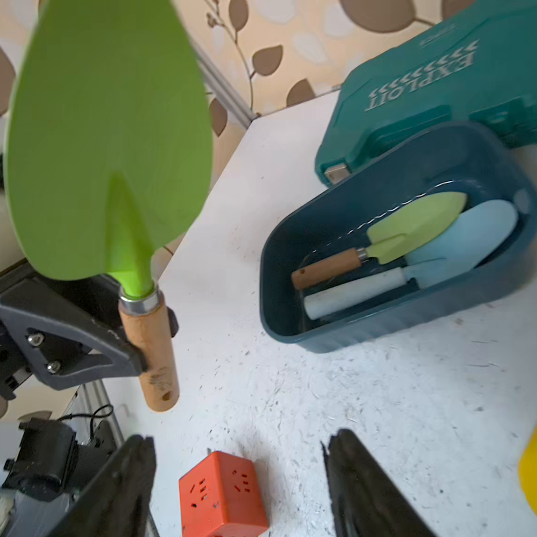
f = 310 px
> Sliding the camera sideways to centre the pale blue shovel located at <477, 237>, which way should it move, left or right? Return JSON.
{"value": "right"}
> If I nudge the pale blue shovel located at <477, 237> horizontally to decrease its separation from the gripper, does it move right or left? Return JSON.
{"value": "left"}
